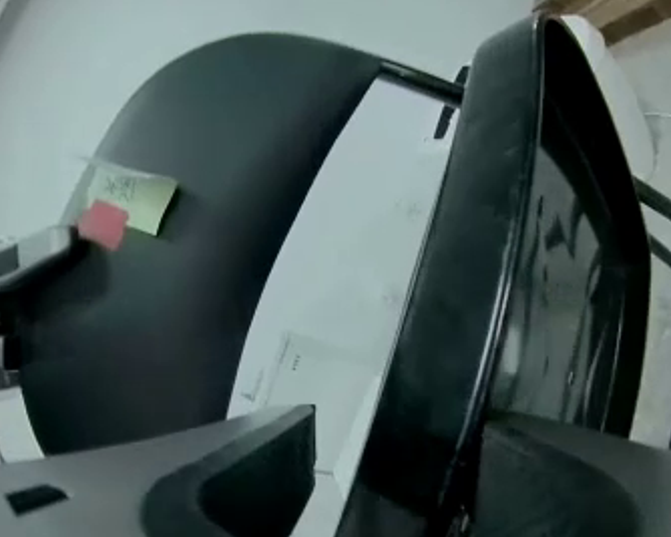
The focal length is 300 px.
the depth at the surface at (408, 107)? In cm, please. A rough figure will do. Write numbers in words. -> One hundred twelve centimetres
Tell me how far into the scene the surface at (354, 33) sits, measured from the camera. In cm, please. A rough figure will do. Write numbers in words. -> One hundred seven centimetres
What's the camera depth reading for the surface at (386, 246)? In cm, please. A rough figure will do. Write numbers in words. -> One hundred nineteen centimetres
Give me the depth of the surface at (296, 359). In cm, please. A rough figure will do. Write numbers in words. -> Eighty-five centimetres
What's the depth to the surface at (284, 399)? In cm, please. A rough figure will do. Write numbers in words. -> Eighty-five centimetres
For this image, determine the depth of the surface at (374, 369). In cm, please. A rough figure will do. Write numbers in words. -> Ninety centimetres
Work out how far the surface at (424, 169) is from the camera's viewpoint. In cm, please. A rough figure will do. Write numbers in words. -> One hundred sixteen centimetres
